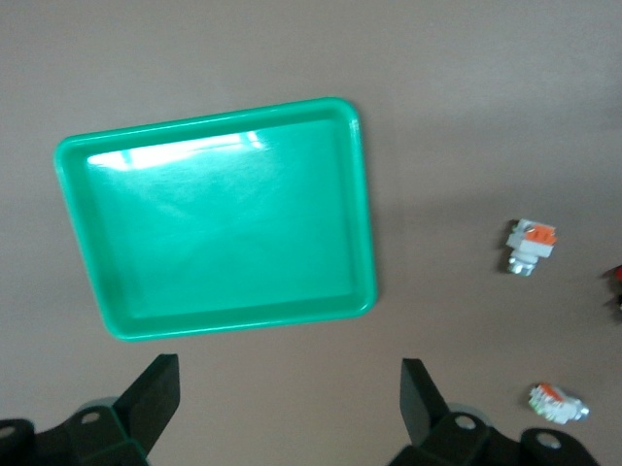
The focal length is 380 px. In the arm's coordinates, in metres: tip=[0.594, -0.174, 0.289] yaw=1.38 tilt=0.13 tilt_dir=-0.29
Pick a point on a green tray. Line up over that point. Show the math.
Green tray: pixel (219, 222)
Where the gripper would land: (308, 236)
Offset right in the image ≈ -0.107 m
Offset up in the image ≈ 0.019 m
Image right, in the arm's axes = (cos(yaw), sin(yaw)) = (cos(1.38), sin(1.38)) = (0.190, 0.982)
Image up, in the arm's axes = (-sin(yaw), cos(yaw)) = (-0.982, 0.190)
Move = offset right × image right + offset up × image up = -0.107 × (0.190, 0.982) + 0.019 × (-0.982, 0.190) = (-0.039, -0.101) m
New position = tip + move = (0.594, -0.174) + (-0.039, -0.101) = (0.555, -0.275) m
Distance to move = √((-0.039)² + (-0.101)²) = 0.108 m
Lined up already (within 0.02 m)? 0.108 ≥ 0.02, so no
